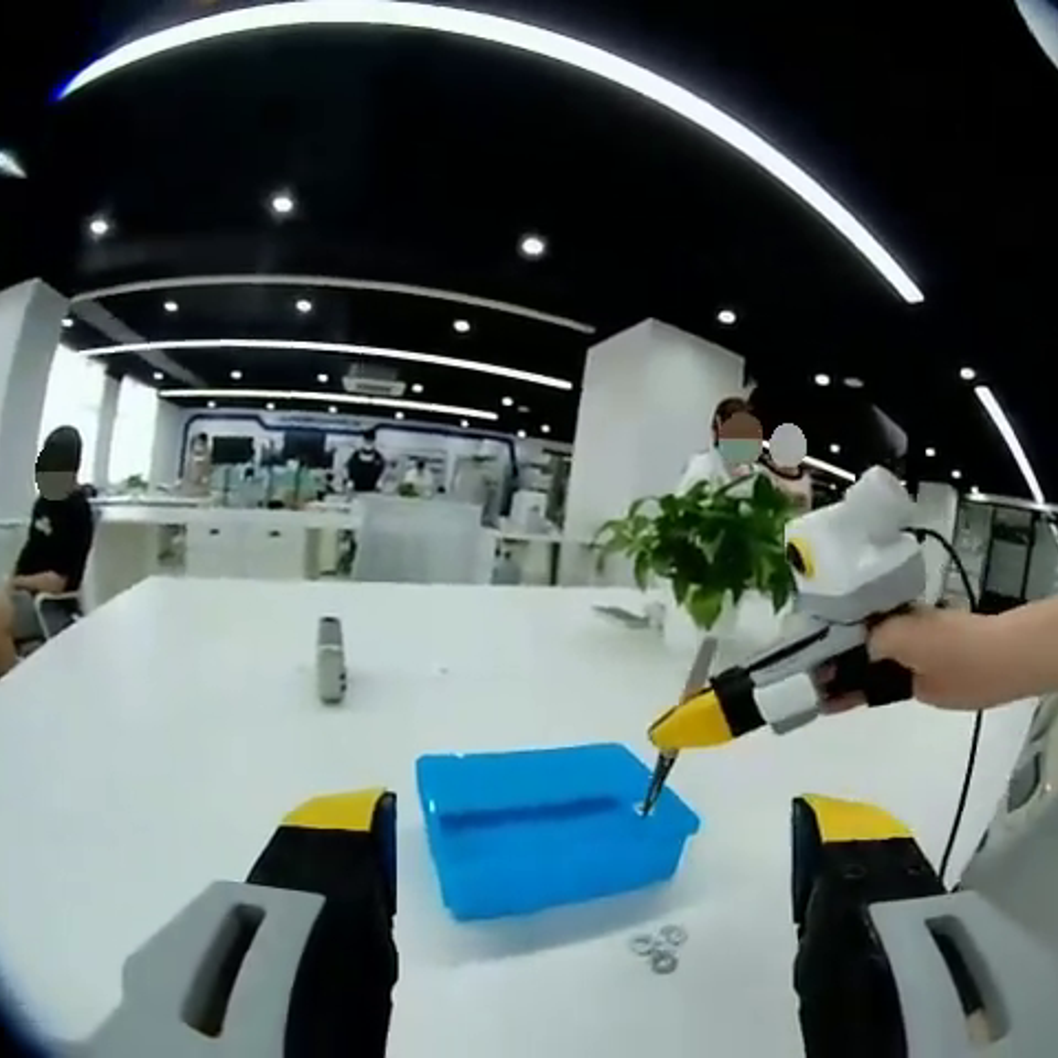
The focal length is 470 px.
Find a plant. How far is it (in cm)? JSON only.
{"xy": [713, 541], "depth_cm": 71.1}
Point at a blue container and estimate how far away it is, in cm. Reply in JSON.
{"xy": [532, 827], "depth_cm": 31.1}
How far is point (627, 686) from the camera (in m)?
0.639
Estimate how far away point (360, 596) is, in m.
0.908
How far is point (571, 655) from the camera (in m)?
0.741
